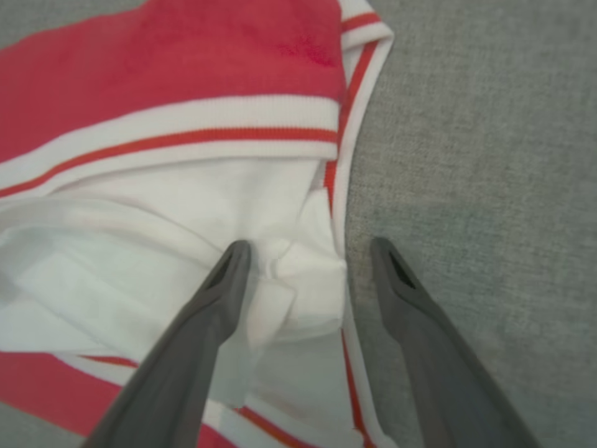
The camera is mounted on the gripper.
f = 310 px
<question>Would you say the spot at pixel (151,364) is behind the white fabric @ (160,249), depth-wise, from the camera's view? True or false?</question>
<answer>false</answer>
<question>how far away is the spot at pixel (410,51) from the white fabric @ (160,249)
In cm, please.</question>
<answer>10.7 cm</answer>
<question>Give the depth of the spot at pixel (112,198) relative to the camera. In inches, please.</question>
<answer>4.6 in</answer>
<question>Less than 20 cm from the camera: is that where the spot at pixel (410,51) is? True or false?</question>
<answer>true</answer>
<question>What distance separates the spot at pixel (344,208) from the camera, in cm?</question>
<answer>9.9 cm</answer>
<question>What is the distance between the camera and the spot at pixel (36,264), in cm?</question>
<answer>12.2 cm</answer>
